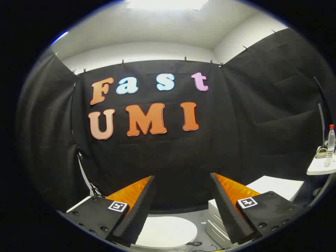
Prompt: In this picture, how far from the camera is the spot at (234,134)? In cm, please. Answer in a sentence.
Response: I'd estimate 111.2cm.

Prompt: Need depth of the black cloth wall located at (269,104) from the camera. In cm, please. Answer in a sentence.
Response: I'd say 77.4cm.

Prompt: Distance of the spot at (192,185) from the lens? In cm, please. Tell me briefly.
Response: Roughly 102.9cm from the viewpoint.

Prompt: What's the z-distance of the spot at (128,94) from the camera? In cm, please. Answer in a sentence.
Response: Its depth is about 110.4cm.

